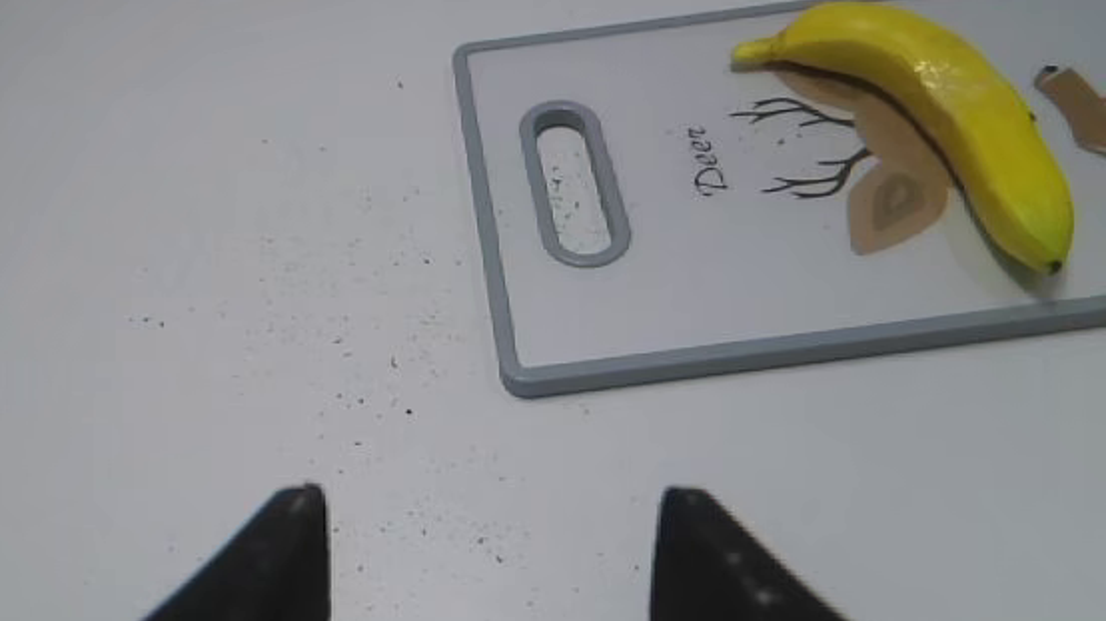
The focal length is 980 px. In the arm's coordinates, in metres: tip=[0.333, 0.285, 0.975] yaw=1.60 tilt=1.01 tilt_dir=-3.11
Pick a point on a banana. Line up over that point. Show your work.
Banana: at (947, 98)
Spot straight below the gripper: below the picture
Error right in the picture ≈ 0.208 m
Error up in the picture ≈ 0.295 m
Picture right, in the arm's axes = (cos(yaw), sin(yaw)) = (cos(1.60), sin(1.60)) = (-0.029, 1.000)
Picture up, in the arm's axes = (-sin(yaw), cos(yaw)) = (-1.000, -0.029)
Move = error right × picture right + error up × picture up = 0.208 × (-0.029, 1.000) + 0.295 × (-1.000, -0.029) = (-0.301, 0.199) m
Target = tip + move = (0.333, 0.285) + (-0.301, 0.199) = (0.032, 0.484) m
Distance to move = √((-0.301)² + 0.199²) = 0.361 m
Lined up before moving (within 0.02 m)? 0.361 ≥ 0.02, so no
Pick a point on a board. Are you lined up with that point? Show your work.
Board: at (709, 362)
Spot straight below the gripper: below the picture
Error right in the picture ≈ 0.089 m
Error up in the picture ≈ 0.169 m
Picture right, in the arm's axes = (cos(yaw), sin(yaw)) = (cos(1.60), sin(1.60)) = (-0.029, 1.000)
Picture up, in the arm's axes = (-sin(yaw), cos(yaw)) = (-1.000, -0.029)
Move = error right × picture right + error up × picture up = 0.089 × (-0.029, 1.000) + 0.169 × (-1.000, -0.029) = (-0.172, 0.084) m
Target = tip + move = (0.333, 0.285) + (-0.172, 0.084) = (0.161, 0.369) m
Distance to move = √((-0.172)² + 0.084²) = 0.191 m
Lined up (within 0.02 m)? 0.191 ≥ 0.02, so no
